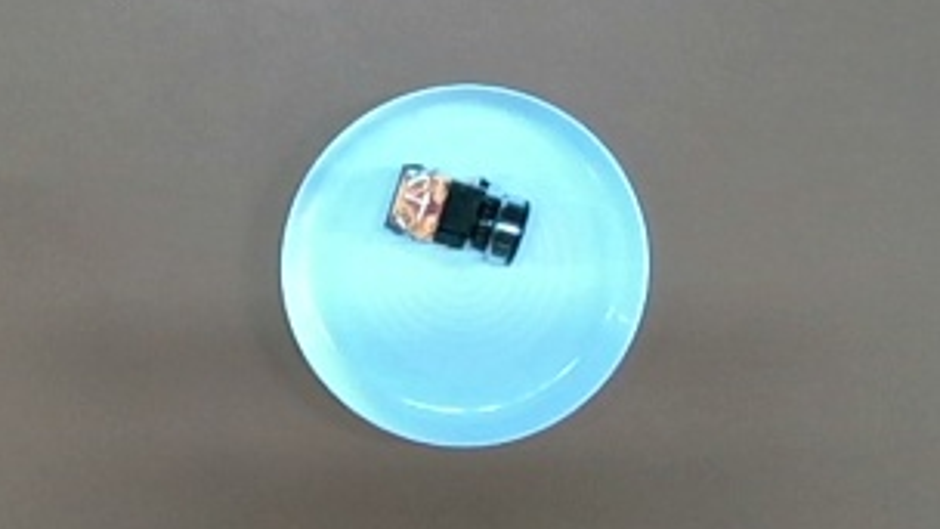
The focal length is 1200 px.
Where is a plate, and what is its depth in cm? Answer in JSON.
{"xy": [456, 348], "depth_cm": 62.7}
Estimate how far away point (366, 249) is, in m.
0.62
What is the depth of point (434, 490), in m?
0.64
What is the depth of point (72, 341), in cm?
63.4
